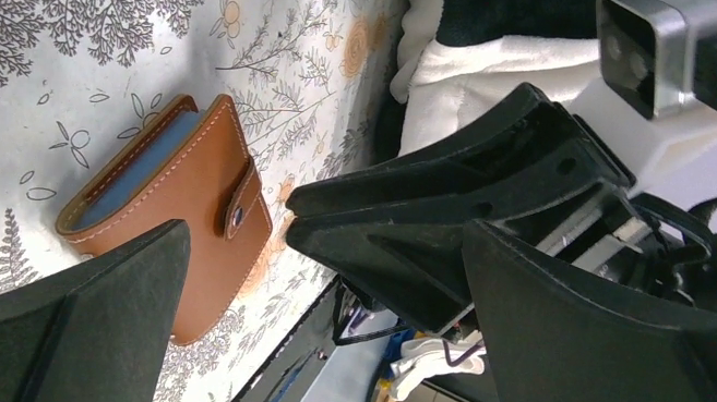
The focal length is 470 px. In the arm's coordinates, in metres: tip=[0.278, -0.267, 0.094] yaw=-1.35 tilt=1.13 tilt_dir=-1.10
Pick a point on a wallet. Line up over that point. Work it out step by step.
Wallet: pixel (182, 174)
Spot straight below the gripper: (175, 169)
Error right in the picture: about 0.003 m
Error up in the picture: about -0.005 m
Picture right, in the arm's axes = (cos(yaw), sin(yaw)) = (cos(-1.35), sin(-1.35)) = (0.219, -0.976)
Picture up, in the arm's axes = (-sin(yaw), cos(yaw)) = (0.976, 0.219)
Move = error right * picture right + error up * picture up = 0.003 * (0.219, -0.976) + (-0.005) * (0.976, 0.219) = (-0.004, -0.004) m
Target = tip + move = (0.278, -0.267) + (-0.004, -0.004) = (0.274, -0.271) m
Length of the move = sqrt((-0.004)^2 + (-0.004)^2) = 0.006 m
Lined up already (within 0.02 m)? 0.006 < 0.02, so yes
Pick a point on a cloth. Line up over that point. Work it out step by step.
Cloth: pixel (67, 9)
Spot straight below the gripper: (175, 169)
Error right in the picture: about -0.007 m
Error up in the picture: about 0.058 m
Picture right, in the arm's axes = (cos(yaw), sin(yaw)) = (cos(-1.35), sin(-1.35)) = (0.219, -0.976)
Picture up, in the arm's axes = (-sin(yaw), cos(yaw)) = (0.976, 0.219)
Move = error right * picture right + error up * picture up = -0.007 * (0.219, -0.976) + 0.058 * (0.976, 0.219) = (0.055, 0.020) m
Target = tip + move = (0.278, -0.267) + (0.055, 0.020) = (0.333, -0.247) m
Length of the move = sqrt(0.055^2 + 0.020^2) = 0.059 m
Lined up already (within 0.02 m)? 0.059 >= 0.02, so no
